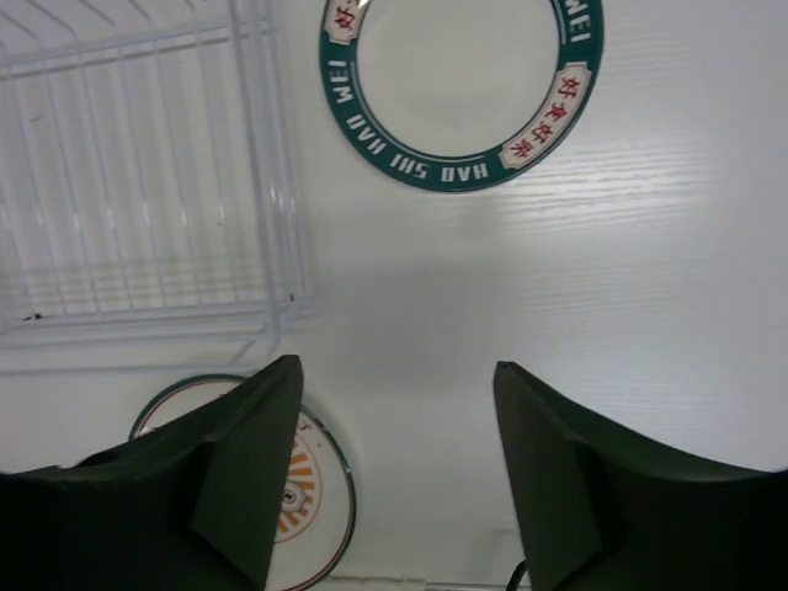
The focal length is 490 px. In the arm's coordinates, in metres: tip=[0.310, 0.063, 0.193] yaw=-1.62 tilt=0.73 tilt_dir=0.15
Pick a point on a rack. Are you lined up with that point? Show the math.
Rack: pixel (277, 185)
Where the gripper would land if lowered straight down: (447, 290)
Error right in the picture ≈ -0.126 m
Error up in the picture ≈ 0.077 m
Picture right, in the arm's axes = (cos(yaw), sin(yaw)) = (cos(-1.62), sin(-1.62)) = (-0.049, -0.999)
Picture up, in the arm's axes = (-sin(yaw), cos(yaw)) = (0.999, -0.049)
Move = error right × picture right + error up × picture up = -0.126 × (-0.049, -0.999) + 0.077 × (0.999, -0.049) = (0.083, 0.122) m
New position = tip + move = (0.310, 0.063) + (0.083, 0.122) = (0.393, 0.185) m
Distance to move = √(0.083² + 0.122²) = 0.148 m
Lined up (within 0.02 m)? 0.148 ≥ 0.02, so no
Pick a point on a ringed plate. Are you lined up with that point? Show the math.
Ringed plate: pixel (456, 86)
Where the gripper would land if lowered straight down: (447, 290)
Error right in the picture ≈ 0.005 m
Error up in the picture ≈ 0.140 m
Picture right, in the arm's axes = (cos(yaw), sin(yaw)) = (cos(-1.62), sin(-1.62)) = (-0.049, -0.999)
Picture up, in the arm's axes = (-sin(yaw), cos(yaw)) = (0.999, -0.049)
Move = error right × picture right + error up × picture up = 0.005 × (-0.049, -0.999) + 0.140 × (0.999, -0.049) = (0.140, -0.012) m
New position = tip + move = (0.310, 0.063) + (0.140, -0.012) = (0.450, 0.051) m
Distance to move = √(0.140² + (-0.012)²) = 0.141 m
Lined up (within 0.02 m)? 0.141 ≥ 0.02, so no
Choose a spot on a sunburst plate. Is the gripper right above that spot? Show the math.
Sunburst plate: pixel (314, 494)
Where the gripper would land if lowered straight down: (447, 290)
Error right in the picture ≈ -0.107 m
Error up in the picture ≈ -0.169 m
Picture right, in the arm's axes = (cos(yaw), sin(yaw)) = (cos(-1.62), sin(-1.62)) = (-0.049, -0.999)
Picture up, in the arm's axes = (-sin(yaw), cos(yaw)) = (0.999, -0.049)
Move = error right × picture right + error up × picture up = -0.107 × (-0.049, -0.999) + (-0.169) × (0.999, -0.049) = (-0.164, 0.115) m
New position = tip + move = (0.310, 0.063) + (-0.164, 0.115) = (0.146, 0.178) m
Distance to move = √((-0.164)² + 0.115²) = 0.200 m
Lined up (within 0.02 m)? 0.200 ≥ 0.02, so no
